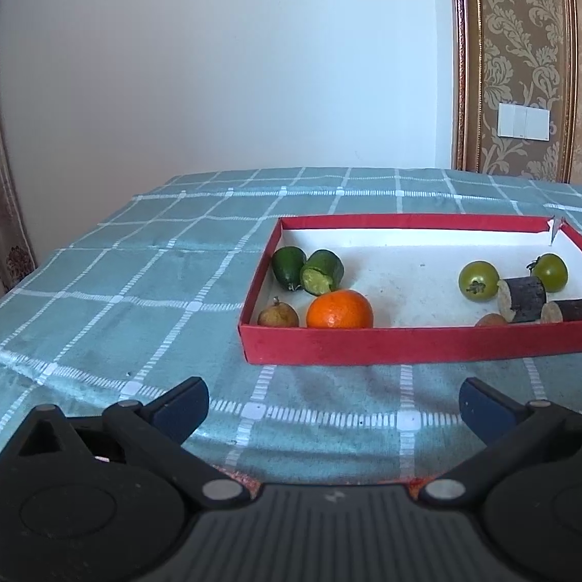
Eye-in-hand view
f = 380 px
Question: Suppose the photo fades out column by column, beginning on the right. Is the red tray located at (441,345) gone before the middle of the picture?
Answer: yes

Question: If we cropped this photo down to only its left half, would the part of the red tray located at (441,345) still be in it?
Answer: no

